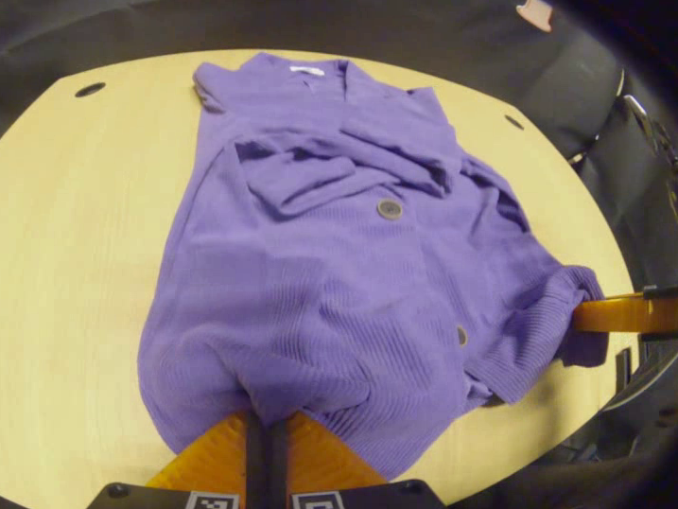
* **viewer distance to the point at 162,484:** 2.1 inches
* **the point at 427,138 z-depth:** 13.9 inches
* **the point at 24,403 camera distance:** 4.3 inches
* **the point at 96,471 camera range:** 4.1 inches
* **depth at the point at 230,394:** 5.0 inches
* **camera depth of the point at 339,388:** 5.3 inches
